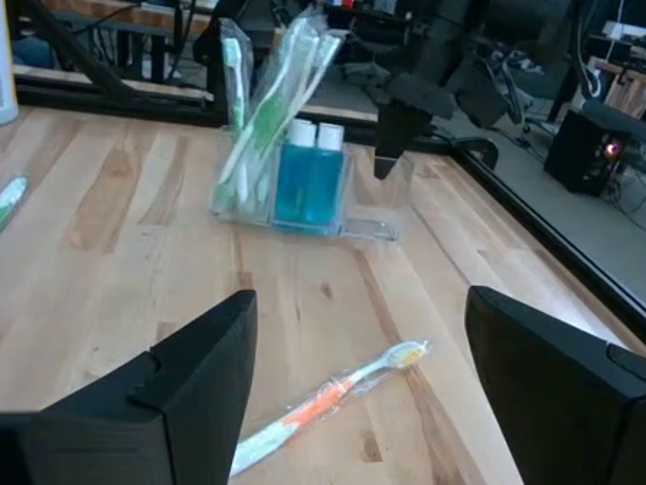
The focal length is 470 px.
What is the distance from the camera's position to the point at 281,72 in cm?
40.0

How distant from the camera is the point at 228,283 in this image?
0.38 metres

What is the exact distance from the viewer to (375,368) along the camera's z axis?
0.31m

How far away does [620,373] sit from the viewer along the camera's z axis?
68 mm

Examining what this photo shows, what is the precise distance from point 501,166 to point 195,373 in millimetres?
3628

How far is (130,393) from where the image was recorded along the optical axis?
0.206 feet

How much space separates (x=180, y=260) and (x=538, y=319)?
33.7 cm

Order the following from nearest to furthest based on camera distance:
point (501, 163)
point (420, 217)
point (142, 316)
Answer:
point (142, 316), point (420, 217), point (501, 163)

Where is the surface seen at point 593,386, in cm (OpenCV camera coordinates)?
(4.0, 2.1, 6.9)

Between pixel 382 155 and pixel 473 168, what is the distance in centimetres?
29.0

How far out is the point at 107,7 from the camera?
1.44 metres

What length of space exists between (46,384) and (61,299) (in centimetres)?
7.6

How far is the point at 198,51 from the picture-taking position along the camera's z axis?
633 mm

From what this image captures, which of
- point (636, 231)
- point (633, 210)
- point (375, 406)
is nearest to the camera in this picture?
point (375, 406)

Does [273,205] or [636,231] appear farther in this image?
[636,231]

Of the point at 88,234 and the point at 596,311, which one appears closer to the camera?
the point at 88,234

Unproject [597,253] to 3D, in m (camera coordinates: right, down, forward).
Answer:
(1.462, 0.057, 2.479)

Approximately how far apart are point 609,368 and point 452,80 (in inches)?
15.52

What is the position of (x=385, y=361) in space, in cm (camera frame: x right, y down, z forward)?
(4.2, 8.0, 31.8)

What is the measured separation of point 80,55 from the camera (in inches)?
23.69

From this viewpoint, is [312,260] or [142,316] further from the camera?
[312,260]

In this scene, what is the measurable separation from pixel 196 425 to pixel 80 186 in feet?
1.48

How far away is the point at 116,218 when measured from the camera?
1.385 ft
